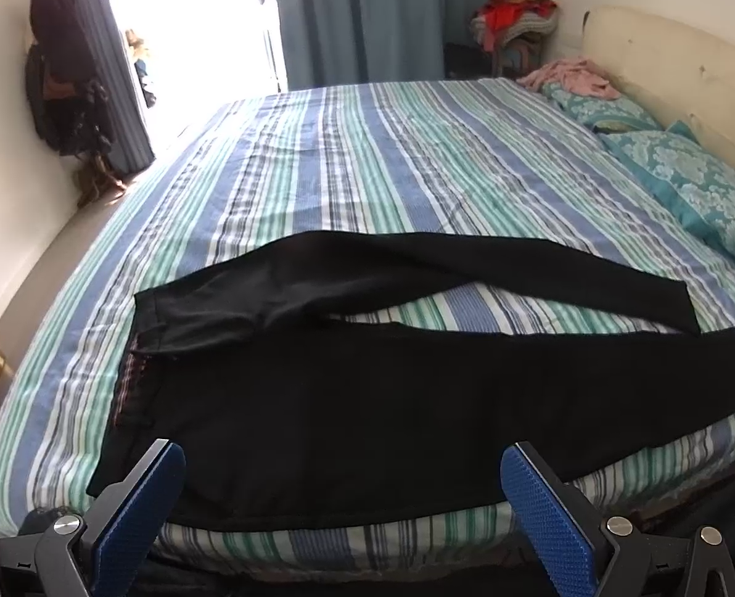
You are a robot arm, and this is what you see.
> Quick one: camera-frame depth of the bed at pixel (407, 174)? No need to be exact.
Estimated at 80 cm.
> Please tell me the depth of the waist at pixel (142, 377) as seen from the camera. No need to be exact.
40 cm, roughly.
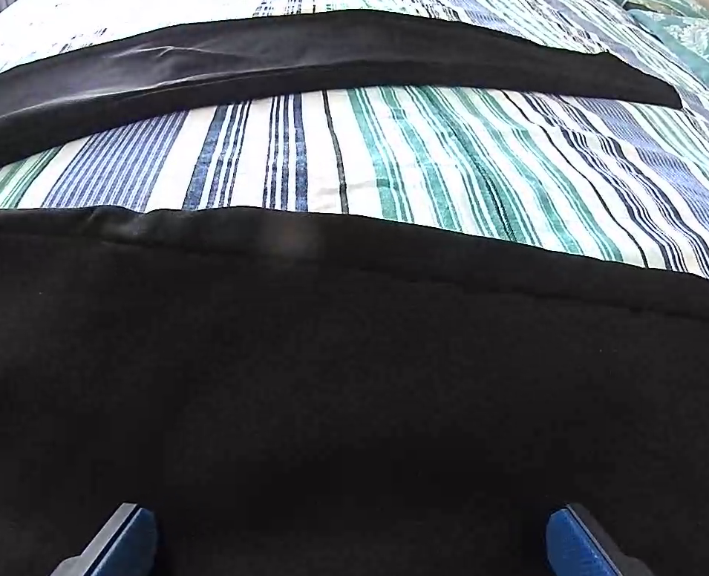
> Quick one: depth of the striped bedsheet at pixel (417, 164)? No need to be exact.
Estimated at 19 cm.
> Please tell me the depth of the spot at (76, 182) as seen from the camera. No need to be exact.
17 cm, roughly.
